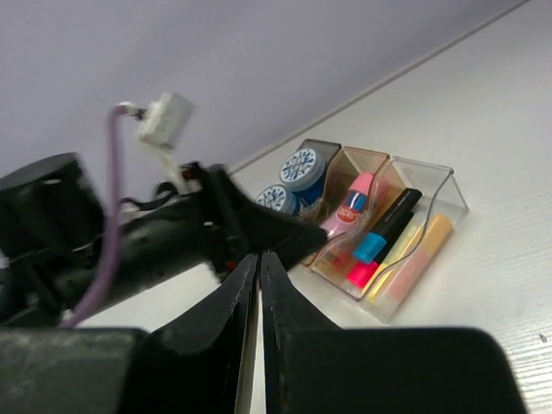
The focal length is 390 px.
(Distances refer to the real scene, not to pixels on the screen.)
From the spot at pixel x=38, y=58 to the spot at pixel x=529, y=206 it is 76.8 centimetres.
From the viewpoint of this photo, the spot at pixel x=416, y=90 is 57.9 centimetres away.
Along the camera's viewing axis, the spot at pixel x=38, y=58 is 66.5 centimetres out.
